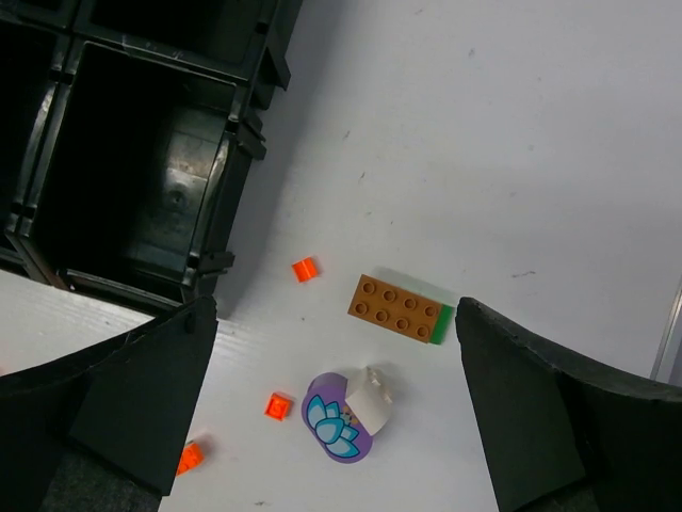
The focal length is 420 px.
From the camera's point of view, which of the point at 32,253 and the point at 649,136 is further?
the point at 649,136

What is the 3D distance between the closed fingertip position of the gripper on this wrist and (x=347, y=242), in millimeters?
191

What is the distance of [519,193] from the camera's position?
334 mm

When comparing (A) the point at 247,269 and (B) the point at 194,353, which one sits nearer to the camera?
(B) the point at 194,353

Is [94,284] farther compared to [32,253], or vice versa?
[94,284]

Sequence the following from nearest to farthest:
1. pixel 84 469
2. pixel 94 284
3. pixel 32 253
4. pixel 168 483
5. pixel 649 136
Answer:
pixel 84 469 → pixel 168 483 → pixel 32 253 → pixel 94 284 → pixel 649 136

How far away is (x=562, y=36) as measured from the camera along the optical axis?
33.2 cm

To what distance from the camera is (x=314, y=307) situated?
0.340 metres

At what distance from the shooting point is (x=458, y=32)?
13.17 inches

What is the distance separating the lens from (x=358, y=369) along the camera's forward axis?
339mm

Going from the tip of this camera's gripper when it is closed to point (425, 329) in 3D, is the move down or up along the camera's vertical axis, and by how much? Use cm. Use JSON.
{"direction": "down", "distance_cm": 3.7}

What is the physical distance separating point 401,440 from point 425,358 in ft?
0.227

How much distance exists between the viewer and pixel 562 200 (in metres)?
0.333

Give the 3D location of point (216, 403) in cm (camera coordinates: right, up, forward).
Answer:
(-10.9, -12.3, 34.3)

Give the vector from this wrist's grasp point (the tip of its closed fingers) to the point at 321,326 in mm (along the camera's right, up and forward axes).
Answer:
(-17, -41, 190)

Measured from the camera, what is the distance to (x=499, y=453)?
0.106 m

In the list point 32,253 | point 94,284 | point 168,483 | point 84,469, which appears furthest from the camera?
point 94,284

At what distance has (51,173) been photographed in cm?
27.0

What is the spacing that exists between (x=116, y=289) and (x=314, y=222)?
155 millimetres

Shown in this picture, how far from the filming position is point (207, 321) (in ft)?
0.466

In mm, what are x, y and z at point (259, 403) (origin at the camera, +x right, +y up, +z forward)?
(-73, -123, 342)

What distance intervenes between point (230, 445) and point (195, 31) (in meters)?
0.340

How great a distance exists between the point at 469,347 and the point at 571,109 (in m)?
0.284

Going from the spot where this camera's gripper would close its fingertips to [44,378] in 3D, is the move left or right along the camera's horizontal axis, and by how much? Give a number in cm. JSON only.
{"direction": "left", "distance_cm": 5.2}

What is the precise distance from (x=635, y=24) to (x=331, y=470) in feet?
1.427

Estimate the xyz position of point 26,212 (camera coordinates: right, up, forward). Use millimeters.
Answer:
(-208, 26, 267)

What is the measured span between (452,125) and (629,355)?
0.233 meters
